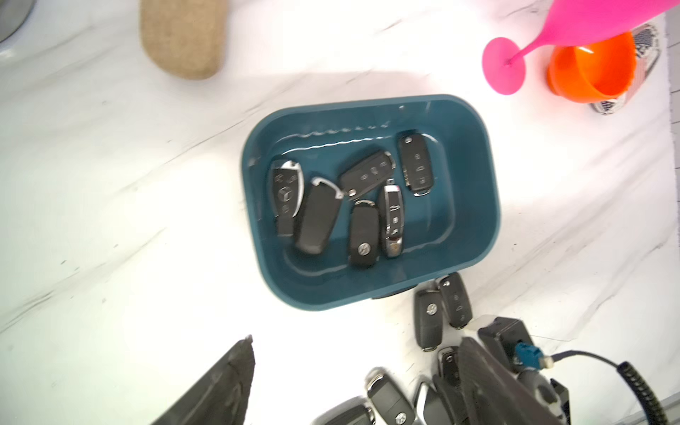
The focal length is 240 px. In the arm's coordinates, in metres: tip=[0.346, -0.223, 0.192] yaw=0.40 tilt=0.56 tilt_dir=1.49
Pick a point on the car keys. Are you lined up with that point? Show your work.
Car keys: pixel (362, 236)
Spot straight below the gripper: (303, 266)
Gap right in the picture ~ 0.064 m
Gap up in the picture ~ 0.030 m
Picture right, in the arm's axes = (cos(yaw), sin(yaw)) = (cos(0.40), sin(0.40)) = (0.921, 0.389)
Picture up, in the arm's axes = (-sin(yaw), cos(yaw)) = (-0.389, 0.921)
Move = gap right * picture right + gap up * picture up = 0.064 * (0.921, 0.389) + 0.030 * (-0.389, 0.921) = (0.047, 0.053) m
New position = tip + move = (0.346, -0.223) + (0.047, 0.053) = (0.393, -0.170) m
Length of the move = sqrt(0.047**2 + 0.053**2) = 0.071 m
Lined up (within 0.02 m)? 0.071 >= 0.02, so no
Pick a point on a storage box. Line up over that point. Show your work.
Storage box: pixel (475, 184)
Spot straight below the gripper: (303, 266)
Gap right in the picture ~ 0.186 m
Gap up in the picture ~ 0.082 m
Picture right, in the arm's axes = (cos(yaw), sin(yaw)) = (cos(0.40), sin(0.40)) = (0.921, 0.389)
Picture up, in the arm's axes = (-sin(yaw), cos(yaw)) = (-0.389, 0.921)
Move = gap right * picture right + gap up * picture up = 0.186 * (0.921, 0.389) + 0.082 * (-0.389, 0.921) = (0.139, 0.148) m
New position = tip + move = (0.346, -0.223) + (0.139, 0.148) = (0.485, -0.075) m
Length of the move = sqrt(0.139**2 + 0.148**2) = 0.203 m
Already lined up (within 0.02 m)? 0.203 >= 0.02, so no
